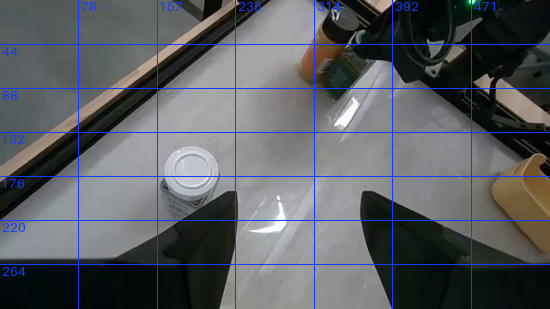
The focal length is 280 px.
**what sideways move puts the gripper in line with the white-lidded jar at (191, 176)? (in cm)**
left 8.2

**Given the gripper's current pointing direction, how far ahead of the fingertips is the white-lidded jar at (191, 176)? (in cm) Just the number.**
11.6

